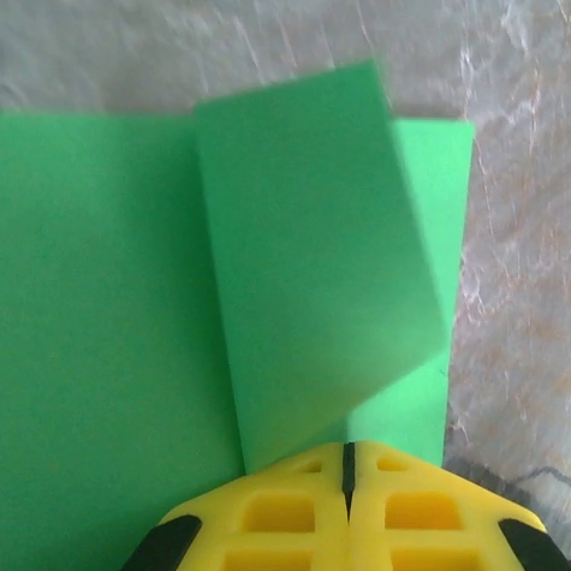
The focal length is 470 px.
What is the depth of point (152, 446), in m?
0.065
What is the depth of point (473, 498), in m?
0.068
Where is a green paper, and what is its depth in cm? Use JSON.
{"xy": [329, 307], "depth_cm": 7.2}
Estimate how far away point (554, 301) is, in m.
0.162
